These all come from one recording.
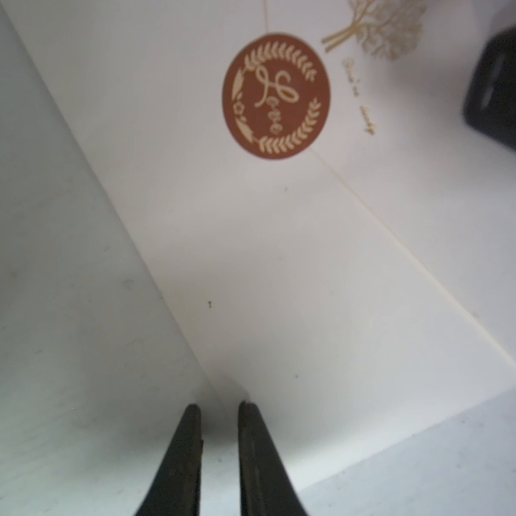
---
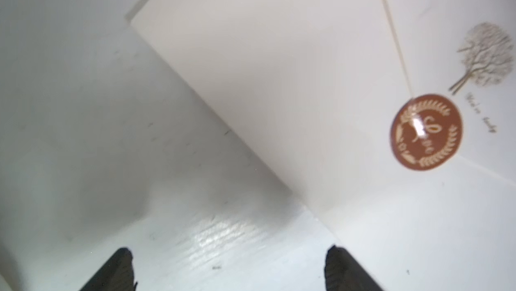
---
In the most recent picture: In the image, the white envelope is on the right.
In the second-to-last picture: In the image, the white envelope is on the right.
